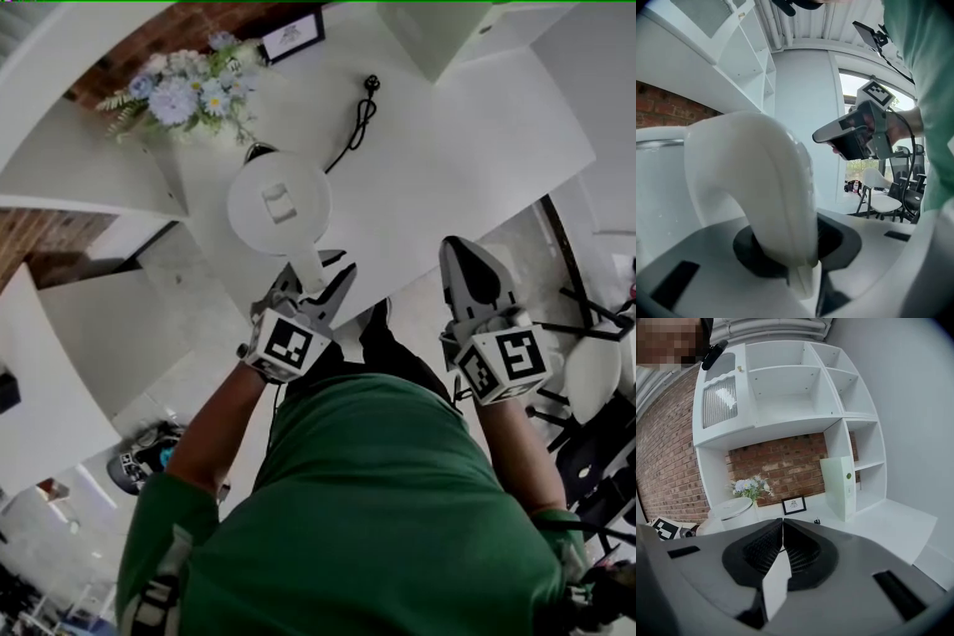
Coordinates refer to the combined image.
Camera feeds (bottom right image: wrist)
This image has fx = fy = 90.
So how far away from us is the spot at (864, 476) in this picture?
~675 millimeters.

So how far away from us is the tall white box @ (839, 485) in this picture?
~455 millimeters.

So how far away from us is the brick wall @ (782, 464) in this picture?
~678 millimeters.

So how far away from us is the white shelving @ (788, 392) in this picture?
~518 millimeters.

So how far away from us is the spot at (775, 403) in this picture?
~541 millimeters.

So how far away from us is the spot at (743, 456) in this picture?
~616 millimeters.

